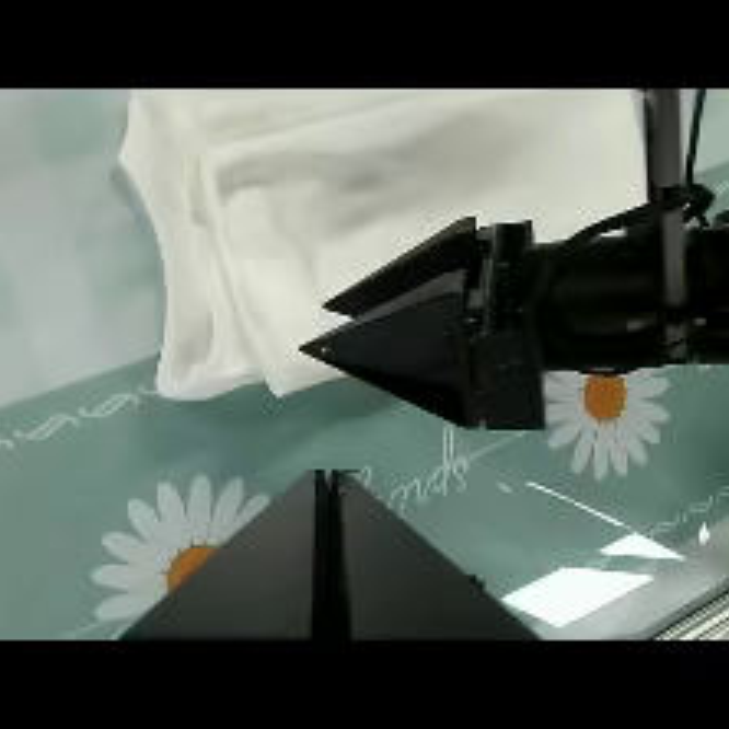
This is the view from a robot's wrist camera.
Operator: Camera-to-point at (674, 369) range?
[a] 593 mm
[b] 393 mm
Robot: [a]
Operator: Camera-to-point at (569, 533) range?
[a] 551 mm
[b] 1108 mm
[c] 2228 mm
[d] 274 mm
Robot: [a]
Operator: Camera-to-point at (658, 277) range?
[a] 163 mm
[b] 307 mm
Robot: [b]
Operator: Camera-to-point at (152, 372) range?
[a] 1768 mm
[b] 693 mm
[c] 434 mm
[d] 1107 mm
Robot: [c]
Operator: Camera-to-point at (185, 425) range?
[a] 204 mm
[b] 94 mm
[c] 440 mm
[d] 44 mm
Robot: [c]
